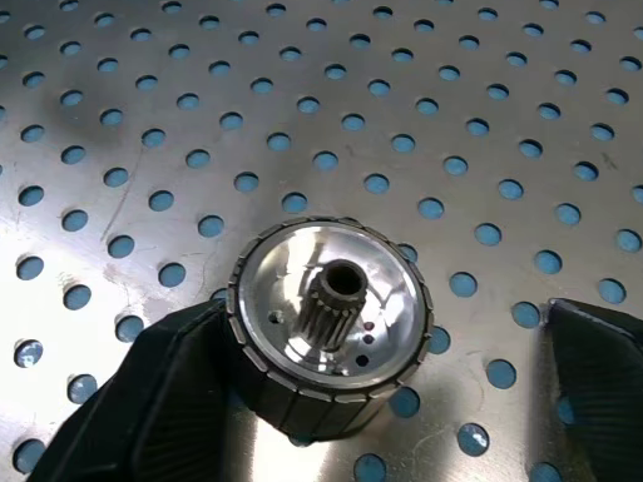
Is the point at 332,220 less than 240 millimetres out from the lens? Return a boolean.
true
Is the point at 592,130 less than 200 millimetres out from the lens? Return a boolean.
true
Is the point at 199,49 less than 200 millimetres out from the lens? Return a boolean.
true
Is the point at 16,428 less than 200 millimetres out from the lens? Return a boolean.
true
